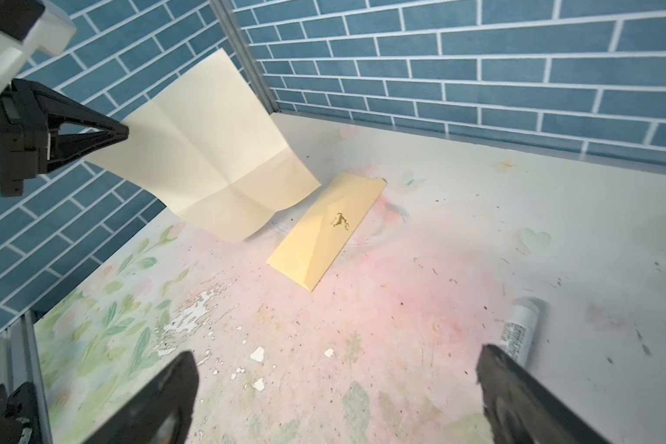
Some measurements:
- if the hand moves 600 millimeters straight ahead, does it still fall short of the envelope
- no
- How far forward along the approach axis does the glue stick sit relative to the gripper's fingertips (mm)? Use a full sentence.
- Moving straight along its axis, the tool tip reaches the level of the glue stick after 143 millimeters.
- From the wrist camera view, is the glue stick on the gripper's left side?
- no
